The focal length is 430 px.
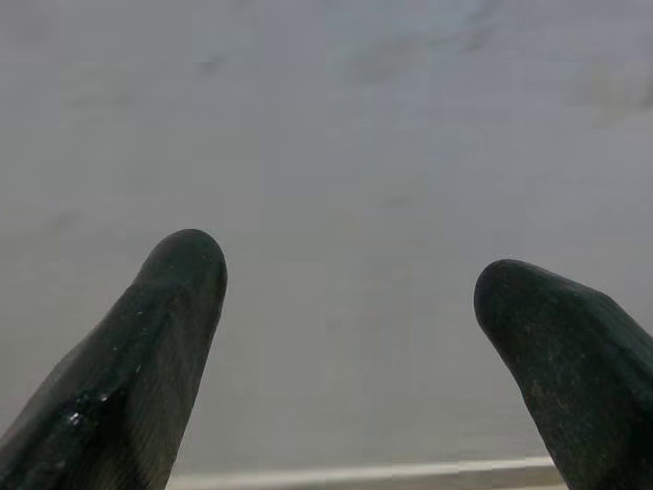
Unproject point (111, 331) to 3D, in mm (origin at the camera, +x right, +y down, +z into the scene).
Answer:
(-32, 13, 64)

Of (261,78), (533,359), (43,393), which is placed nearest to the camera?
(43,393)

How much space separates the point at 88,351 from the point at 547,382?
0.077 metres

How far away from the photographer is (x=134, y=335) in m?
0.063

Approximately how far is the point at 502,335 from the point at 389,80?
418mm

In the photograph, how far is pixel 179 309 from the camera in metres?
0.071

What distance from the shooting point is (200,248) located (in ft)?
0.310

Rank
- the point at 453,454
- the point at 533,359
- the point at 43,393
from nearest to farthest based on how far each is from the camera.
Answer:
the point at 43,393 → the point at 533,359 → the point at 453,454

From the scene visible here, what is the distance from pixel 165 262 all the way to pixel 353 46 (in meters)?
0.416

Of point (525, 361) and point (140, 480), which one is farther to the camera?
point (525, 361)

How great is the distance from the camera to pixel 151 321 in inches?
2.60

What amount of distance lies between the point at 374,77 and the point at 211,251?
1.348 feet

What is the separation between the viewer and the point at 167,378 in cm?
6.8

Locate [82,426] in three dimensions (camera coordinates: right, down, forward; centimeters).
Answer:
(-3.1, 2.3, 5.3)

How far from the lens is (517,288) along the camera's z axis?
90 mm

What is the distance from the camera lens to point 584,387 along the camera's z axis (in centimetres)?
6.7

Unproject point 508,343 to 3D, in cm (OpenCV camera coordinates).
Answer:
(3.9, 2.1, 9.0)

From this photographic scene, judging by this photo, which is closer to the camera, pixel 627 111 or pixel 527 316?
pixel 527 316

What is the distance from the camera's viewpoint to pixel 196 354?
0.082 metres

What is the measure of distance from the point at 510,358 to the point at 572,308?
0.021 m

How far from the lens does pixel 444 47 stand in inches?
17.60

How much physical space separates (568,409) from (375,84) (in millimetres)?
439

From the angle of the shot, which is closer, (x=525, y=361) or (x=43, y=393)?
(x=43, y=393)
